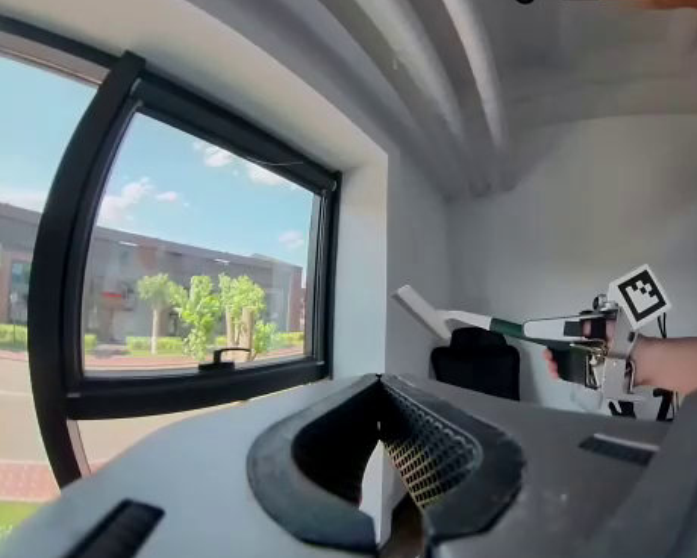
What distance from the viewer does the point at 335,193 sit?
1.04 meters

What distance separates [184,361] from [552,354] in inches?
35.96

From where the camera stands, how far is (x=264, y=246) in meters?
0.88

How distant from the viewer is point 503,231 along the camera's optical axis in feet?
4.69

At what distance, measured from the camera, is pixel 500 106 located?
739 mm

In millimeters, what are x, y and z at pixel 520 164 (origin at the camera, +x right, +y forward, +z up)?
(1310, 1350, 876)

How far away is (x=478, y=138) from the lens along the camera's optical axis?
1.04 m

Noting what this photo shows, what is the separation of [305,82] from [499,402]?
31.90 inches

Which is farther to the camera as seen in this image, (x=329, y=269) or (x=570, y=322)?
(x=329, y=269)

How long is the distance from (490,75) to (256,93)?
85.9cm

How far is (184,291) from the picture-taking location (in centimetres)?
66.2

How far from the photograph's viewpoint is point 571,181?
1.09 metres

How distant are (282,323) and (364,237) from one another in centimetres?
49.3

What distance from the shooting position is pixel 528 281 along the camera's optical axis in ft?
4.25

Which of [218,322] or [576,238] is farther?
[576,238]

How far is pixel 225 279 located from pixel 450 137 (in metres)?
1.24

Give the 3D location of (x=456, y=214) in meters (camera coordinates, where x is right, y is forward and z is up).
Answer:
(0.871, 1.681, 0.519)

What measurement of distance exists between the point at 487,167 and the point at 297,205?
1230 mm

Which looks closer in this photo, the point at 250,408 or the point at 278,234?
the point at 250,408

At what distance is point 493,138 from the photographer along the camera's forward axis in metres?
0.95

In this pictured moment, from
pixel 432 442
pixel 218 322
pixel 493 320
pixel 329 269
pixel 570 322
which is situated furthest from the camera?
pixel 329 269

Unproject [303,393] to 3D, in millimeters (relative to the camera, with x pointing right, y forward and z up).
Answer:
(-19, 92, -48)

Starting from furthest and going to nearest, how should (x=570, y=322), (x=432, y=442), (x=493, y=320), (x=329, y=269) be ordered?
(x=329, y=269) > (x=493, y=320) > (x=570, y=322) > (x=432, y=442)
